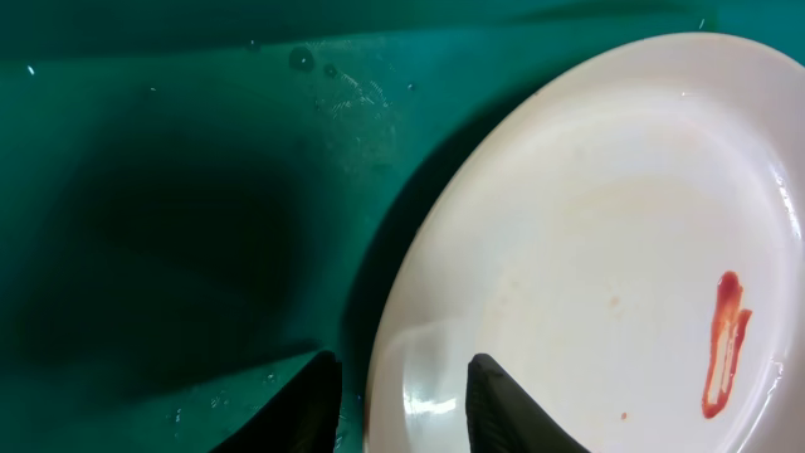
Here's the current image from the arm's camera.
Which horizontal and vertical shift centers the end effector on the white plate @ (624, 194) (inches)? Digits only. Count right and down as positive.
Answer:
[2.5, -1.2]
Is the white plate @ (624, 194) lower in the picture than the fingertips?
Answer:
No.
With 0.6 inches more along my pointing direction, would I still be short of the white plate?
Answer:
Yes.
